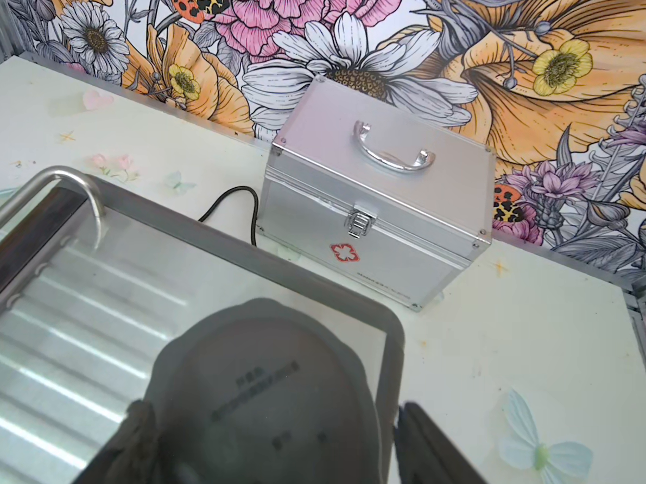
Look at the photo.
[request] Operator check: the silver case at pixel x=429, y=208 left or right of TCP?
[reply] Right
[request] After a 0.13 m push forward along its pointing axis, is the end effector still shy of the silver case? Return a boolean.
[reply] True
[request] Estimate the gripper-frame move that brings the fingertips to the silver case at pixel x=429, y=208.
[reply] Right 0.164 m / down 0.088 m / forward 0.298 m
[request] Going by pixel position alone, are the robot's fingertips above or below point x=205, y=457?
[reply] Above
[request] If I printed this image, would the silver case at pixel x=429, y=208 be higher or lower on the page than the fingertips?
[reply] Higher
